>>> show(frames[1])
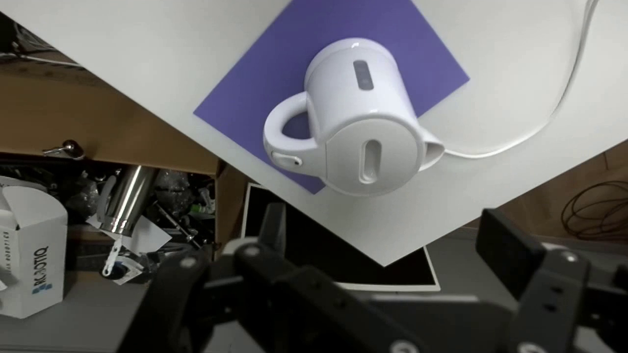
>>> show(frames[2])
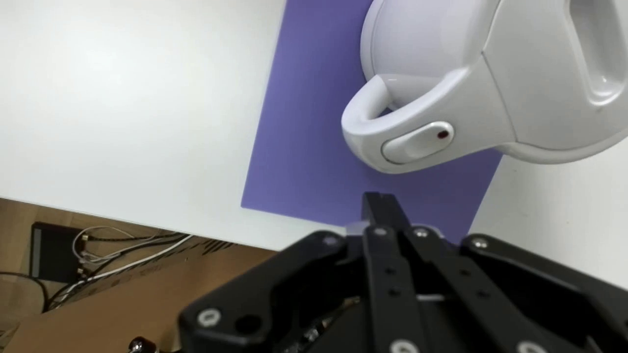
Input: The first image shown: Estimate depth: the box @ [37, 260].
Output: Estimated at 952 mm.
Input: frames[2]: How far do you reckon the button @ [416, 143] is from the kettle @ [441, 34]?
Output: Best guess: 60 mm.
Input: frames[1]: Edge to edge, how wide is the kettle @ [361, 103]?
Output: Something like 170 mm.
